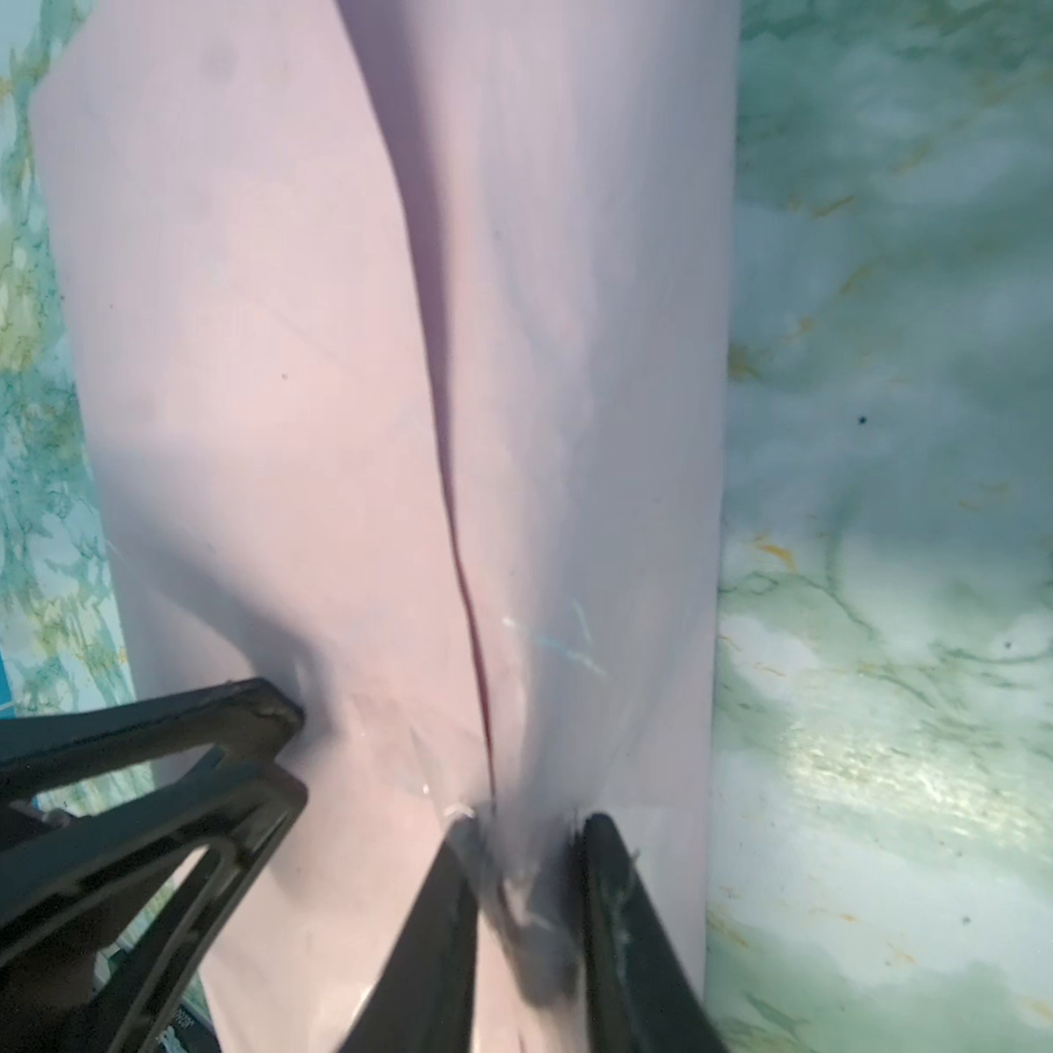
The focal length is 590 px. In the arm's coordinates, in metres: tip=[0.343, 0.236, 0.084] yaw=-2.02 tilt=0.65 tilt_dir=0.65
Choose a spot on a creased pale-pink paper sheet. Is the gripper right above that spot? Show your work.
Creased pale-pink paper sheet: at (393, 210)
Spot straight below the gripper: (675, 671)
Gap right in the picture ~ -0.009 m
Gap up in the picture ~ 0.088 m
Picture right, in the arm's axes = (cos(yaw), sin(yaw)) = (cos(-2.02), sin(-2.02)) = (-0.434, -0.901)
Picture up, in the arm's axes = (-sin(yaw), cos(yaw)) = (0.901, -0.434)
Move = gap right * picture right + gap up * picture up = -0.009 * (-0.434, -0.901) + 0.088 * (0.901, -0.434) = (0.083, -0.030) m
Target = tip + move = (0.343, 0.236) + (0.083, -0.030) = (0.426, 0.206) m
Distance to move = sqrt(0.083**2 + (-0.030)**2) = 0.088 m
Lined up (within 0.02 m)? 0.088 >= 0.02, so no
